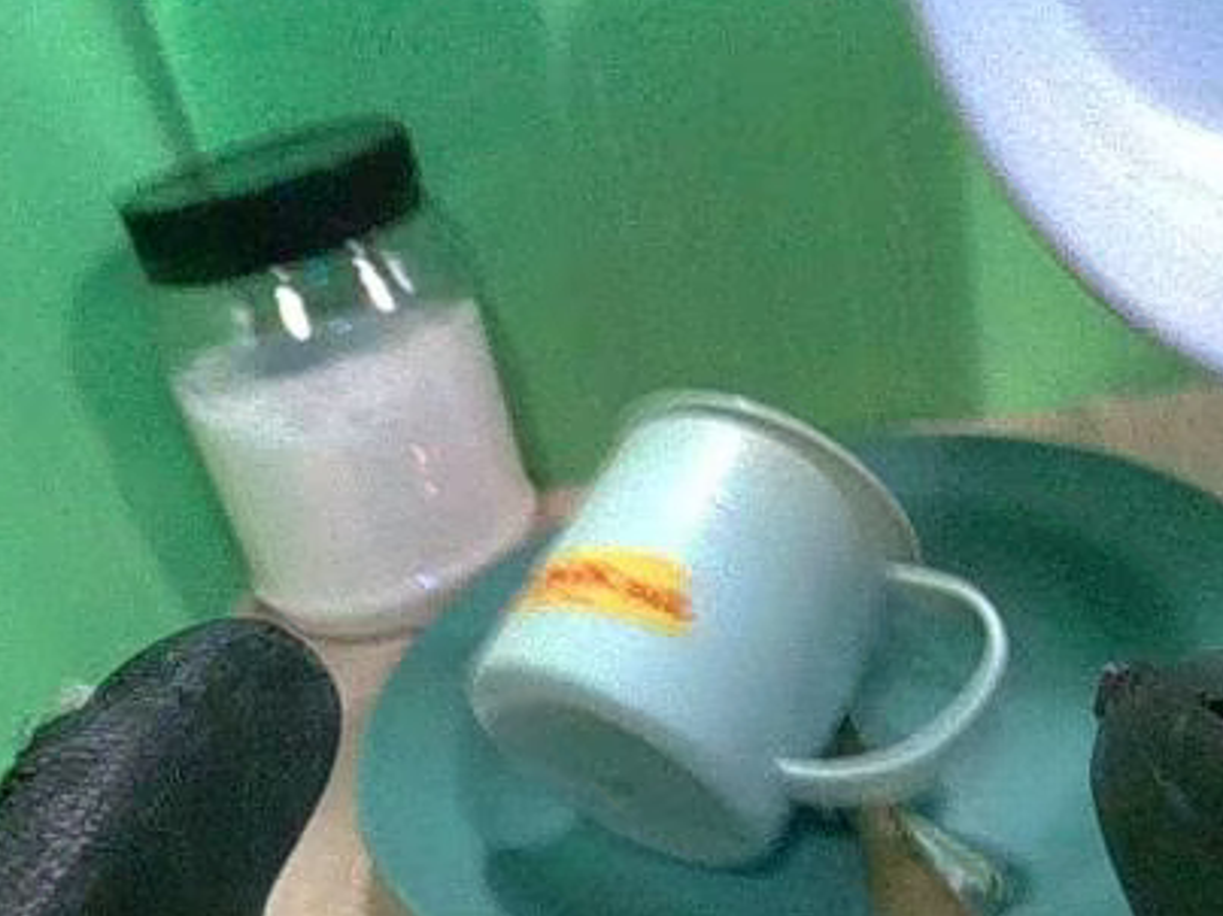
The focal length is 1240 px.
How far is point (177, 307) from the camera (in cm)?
35.7
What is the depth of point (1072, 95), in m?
0.233
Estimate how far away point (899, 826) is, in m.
0.236
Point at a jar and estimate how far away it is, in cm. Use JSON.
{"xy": [329, 371], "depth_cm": 35.7}
